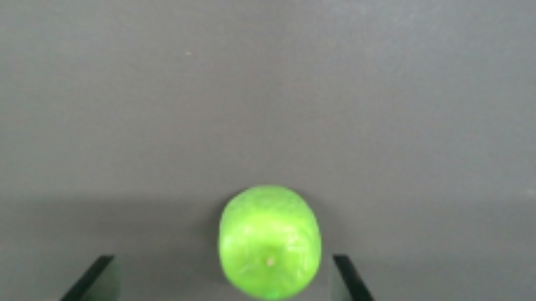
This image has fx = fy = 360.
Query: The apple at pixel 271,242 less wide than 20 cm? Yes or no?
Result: Yes.
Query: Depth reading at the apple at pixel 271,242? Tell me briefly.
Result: 22.4 cm or so.
